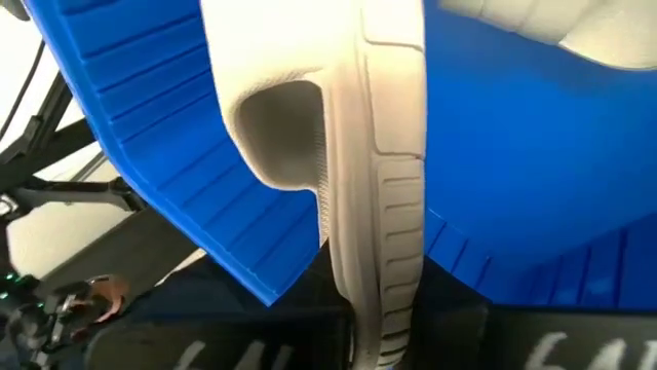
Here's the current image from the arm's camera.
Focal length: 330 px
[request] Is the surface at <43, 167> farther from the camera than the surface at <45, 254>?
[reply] No
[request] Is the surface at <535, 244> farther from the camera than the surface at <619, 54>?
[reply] Yes
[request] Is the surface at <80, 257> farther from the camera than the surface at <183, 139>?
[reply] Yes
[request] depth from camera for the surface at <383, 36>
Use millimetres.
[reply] Looks like 62 millimeters.
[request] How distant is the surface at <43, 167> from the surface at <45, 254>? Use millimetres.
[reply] ~1714 millimeters
